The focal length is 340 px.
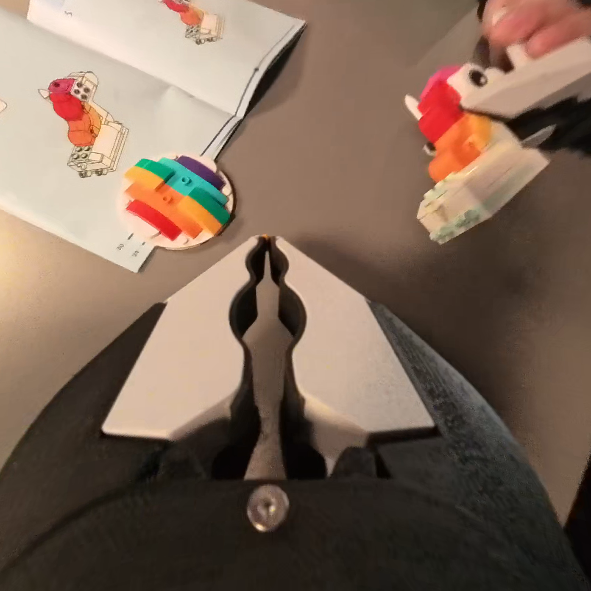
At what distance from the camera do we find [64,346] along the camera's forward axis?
0.158 m

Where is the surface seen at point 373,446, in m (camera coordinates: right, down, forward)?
(0.014, 0.027, 0.066)

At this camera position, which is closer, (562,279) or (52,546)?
(52,546)

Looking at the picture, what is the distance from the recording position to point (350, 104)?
24.4 centimetres

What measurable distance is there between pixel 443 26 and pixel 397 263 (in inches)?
9.59

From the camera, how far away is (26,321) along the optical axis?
0.158 meters

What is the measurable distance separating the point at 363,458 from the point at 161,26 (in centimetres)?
28.8

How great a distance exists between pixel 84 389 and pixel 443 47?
0.354 meters

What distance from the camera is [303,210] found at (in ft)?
0.678

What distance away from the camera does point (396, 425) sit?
2.71 inches

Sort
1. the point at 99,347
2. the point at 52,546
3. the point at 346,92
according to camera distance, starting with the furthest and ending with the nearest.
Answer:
the point at 346,92, the point at 99,347, the point at 52,546

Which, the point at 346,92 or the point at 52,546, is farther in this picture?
the point at 346,92

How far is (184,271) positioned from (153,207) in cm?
3.9

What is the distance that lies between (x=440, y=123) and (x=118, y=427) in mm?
187

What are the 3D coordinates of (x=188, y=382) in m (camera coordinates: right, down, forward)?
(-0.023, 0.018, 0.073)

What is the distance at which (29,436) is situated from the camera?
0.062 m

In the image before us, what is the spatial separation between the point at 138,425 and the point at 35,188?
17.8cm

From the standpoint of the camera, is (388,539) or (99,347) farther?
(99,347)

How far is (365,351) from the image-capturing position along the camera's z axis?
84 millimetres

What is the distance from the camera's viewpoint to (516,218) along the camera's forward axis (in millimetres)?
232

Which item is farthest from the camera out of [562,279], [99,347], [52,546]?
[562,279]

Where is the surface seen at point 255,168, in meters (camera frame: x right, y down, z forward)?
(-0.026, -0.082, 0.211)

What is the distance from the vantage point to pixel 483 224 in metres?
0.225
